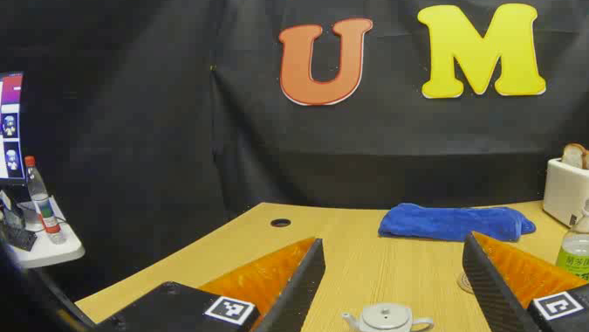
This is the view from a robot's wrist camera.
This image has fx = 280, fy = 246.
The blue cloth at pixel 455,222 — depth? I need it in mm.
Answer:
521 mm.
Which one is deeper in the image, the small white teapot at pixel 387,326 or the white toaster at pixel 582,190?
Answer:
The white toaster.
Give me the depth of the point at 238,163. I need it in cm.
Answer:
94.9 cm.
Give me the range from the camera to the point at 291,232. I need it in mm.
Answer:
661 mm.
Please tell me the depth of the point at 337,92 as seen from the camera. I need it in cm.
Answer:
75.9 cm.
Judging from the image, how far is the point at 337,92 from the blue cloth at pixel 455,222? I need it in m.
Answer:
0.505 m.
